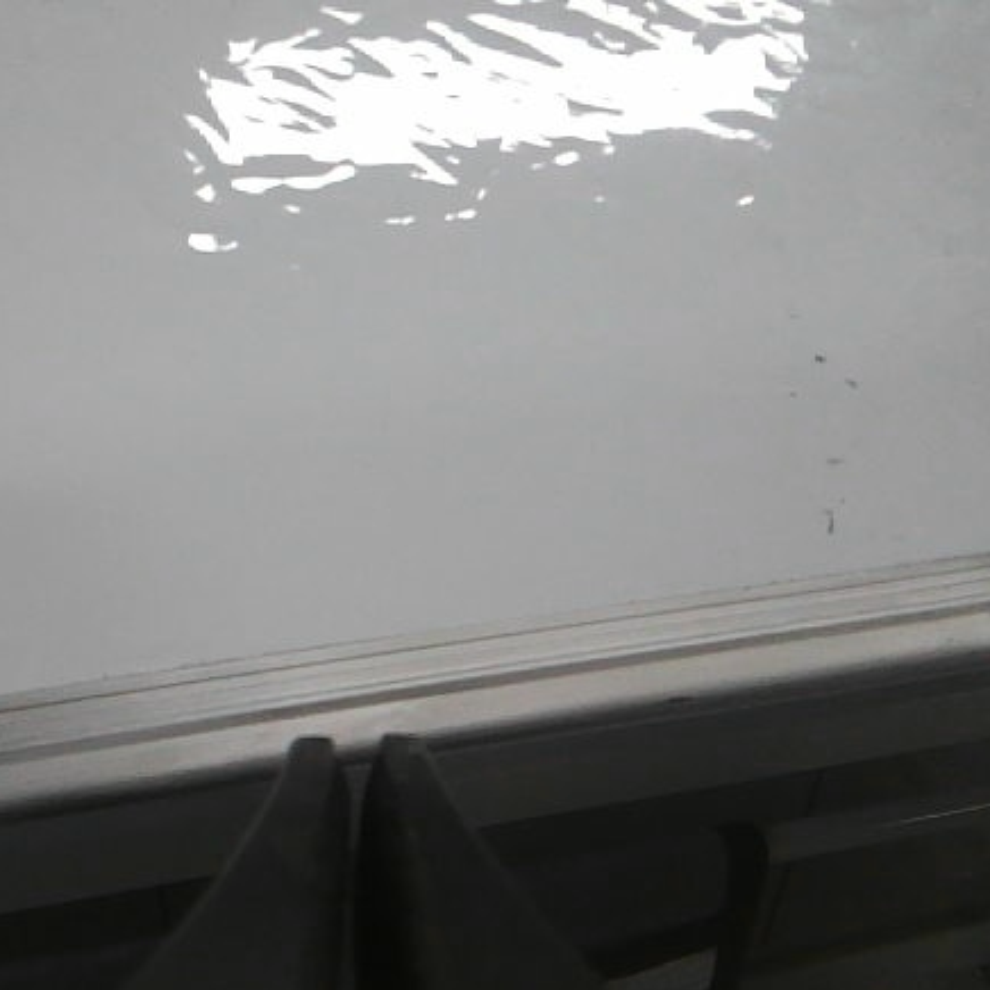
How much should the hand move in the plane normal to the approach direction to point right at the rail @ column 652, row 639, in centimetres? The in-plane displacement from the gripper axis to the rail @ column 652, row 639 amounts to 5.6 centimeters to the right and 2.4 centimeters down.
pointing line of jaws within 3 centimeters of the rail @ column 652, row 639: No
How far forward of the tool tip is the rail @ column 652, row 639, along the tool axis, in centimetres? Along the tool axis, the rail @ column 652, row 639 sits beyond the tool tip by 8.6 centimeters.
